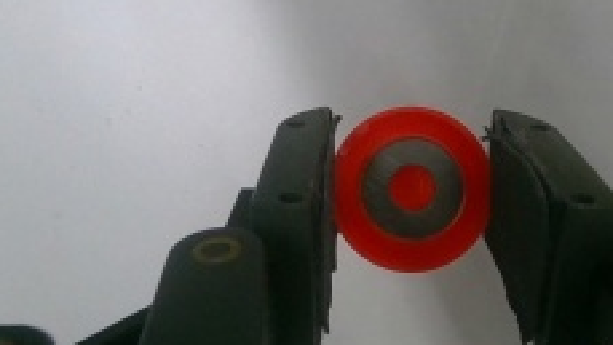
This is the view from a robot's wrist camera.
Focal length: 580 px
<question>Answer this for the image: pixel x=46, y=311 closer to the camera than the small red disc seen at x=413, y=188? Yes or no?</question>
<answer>No.</answer>
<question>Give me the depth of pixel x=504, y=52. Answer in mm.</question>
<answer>166 millimeters.</answer>
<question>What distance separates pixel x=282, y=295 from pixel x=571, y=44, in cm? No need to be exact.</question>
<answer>13 centimeters.</answer>
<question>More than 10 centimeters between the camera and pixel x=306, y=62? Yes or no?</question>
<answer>Yes.</answer>
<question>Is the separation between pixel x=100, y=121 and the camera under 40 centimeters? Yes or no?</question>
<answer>Yes.</answer>
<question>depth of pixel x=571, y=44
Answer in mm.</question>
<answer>164 millimeters.</answer>
